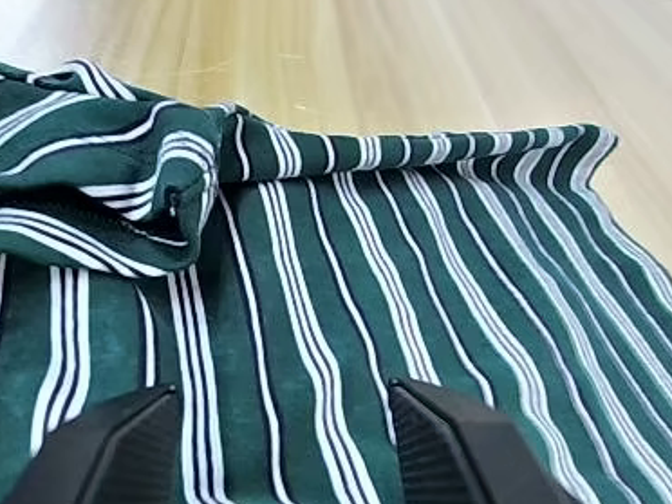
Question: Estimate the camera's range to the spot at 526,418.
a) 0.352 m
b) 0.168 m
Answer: b) 0.168 m

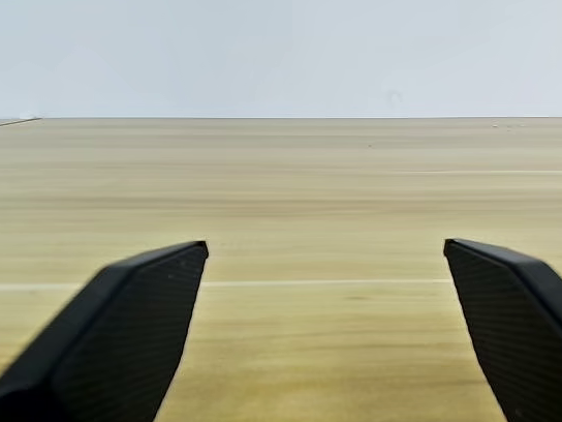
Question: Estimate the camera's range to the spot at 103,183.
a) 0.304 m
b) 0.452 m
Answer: a) 0.304 m

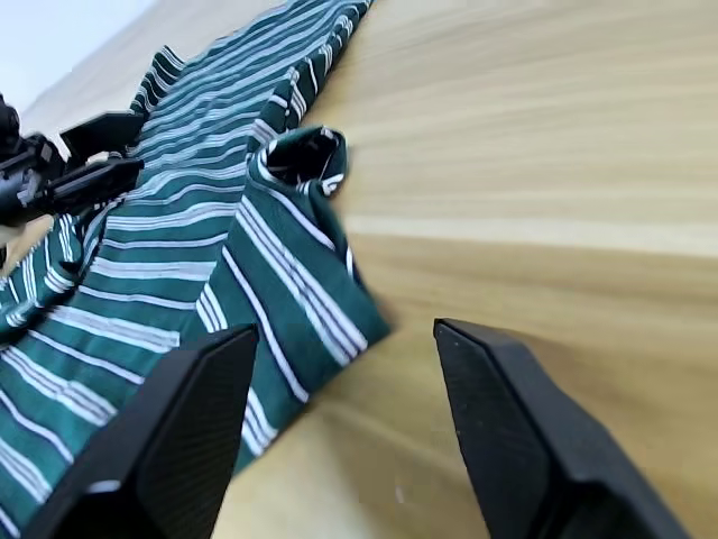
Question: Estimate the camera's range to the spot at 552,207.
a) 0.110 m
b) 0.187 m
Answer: a) 0.110 m

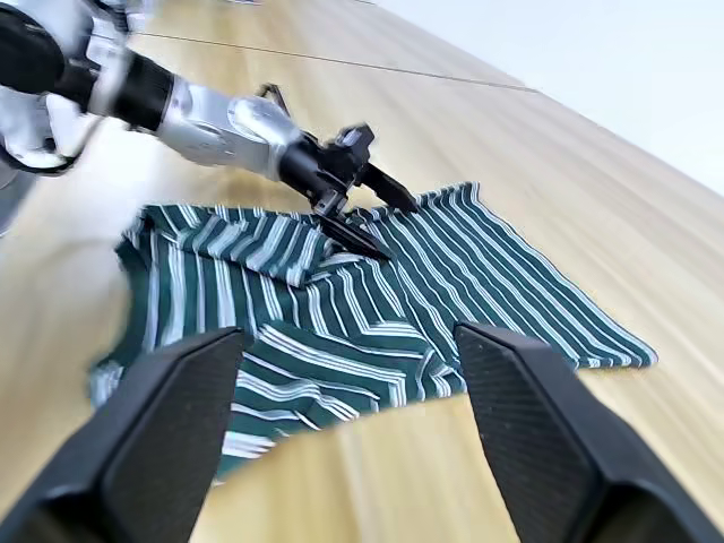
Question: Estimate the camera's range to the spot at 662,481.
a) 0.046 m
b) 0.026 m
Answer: a) 0.046 m

